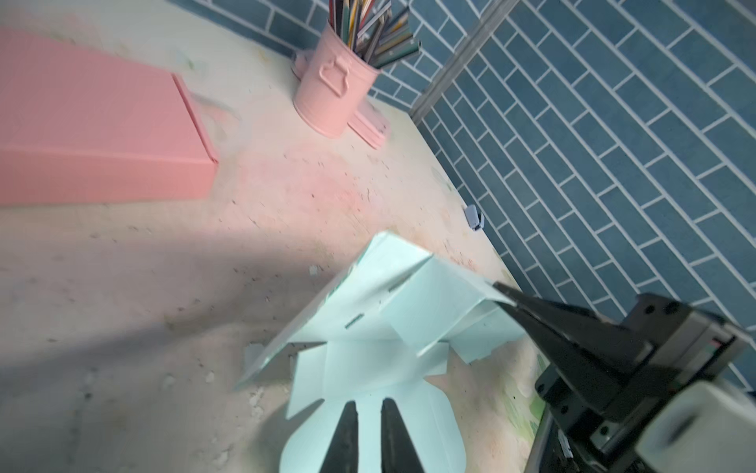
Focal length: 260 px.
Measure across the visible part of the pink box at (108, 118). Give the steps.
Real span ≈ 11.5 cm
Endpoints: (108, 55), (108, 202)
Span in pixels = 202 − 55 = 147 px
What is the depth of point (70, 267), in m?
0.169
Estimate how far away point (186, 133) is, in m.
0.221
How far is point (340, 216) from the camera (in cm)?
35.7
